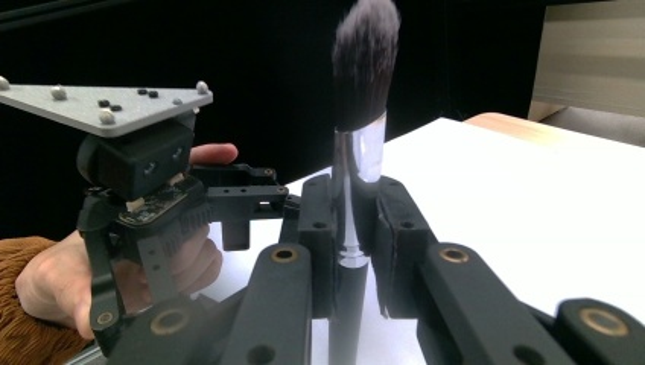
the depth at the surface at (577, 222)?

Approximately 29.5 centimeters.

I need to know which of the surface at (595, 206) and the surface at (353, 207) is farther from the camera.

The surface at (595, 206), by depth.

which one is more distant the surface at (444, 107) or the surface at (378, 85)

The surface at (444, 107) is the more distant one.

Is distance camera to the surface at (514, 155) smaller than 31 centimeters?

No.

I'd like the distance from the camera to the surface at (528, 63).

The camera is 109.1 centimeters from the surface at (528, 63).

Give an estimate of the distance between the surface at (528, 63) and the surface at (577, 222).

Looks like 101.4 centimeters.

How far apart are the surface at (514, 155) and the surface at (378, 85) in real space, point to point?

40.8 centimeters or so.

